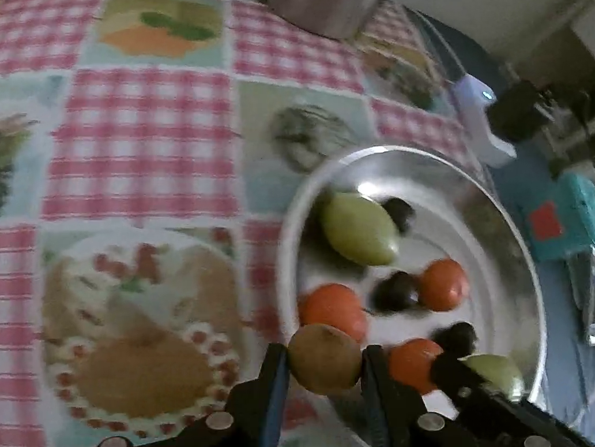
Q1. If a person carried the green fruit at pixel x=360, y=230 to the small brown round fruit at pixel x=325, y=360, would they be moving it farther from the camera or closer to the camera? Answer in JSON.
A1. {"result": "closer"}

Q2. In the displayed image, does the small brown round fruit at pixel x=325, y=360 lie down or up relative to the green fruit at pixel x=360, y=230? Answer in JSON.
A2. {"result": "down"}

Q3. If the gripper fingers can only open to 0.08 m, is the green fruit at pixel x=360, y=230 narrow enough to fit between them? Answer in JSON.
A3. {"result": true}

